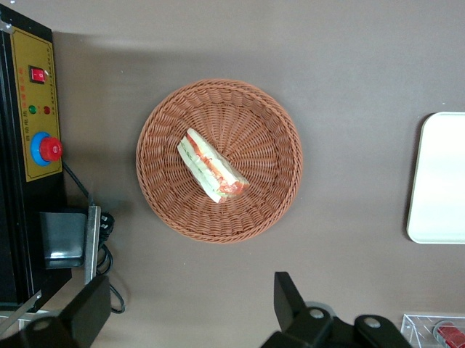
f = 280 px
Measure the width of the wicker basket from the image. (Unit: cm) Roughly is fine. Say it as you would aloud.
twenty-nine centimetres
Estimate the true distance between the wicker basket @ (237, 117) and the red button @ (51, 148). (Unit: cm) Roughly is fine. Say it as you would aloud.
thirty-two centimetres
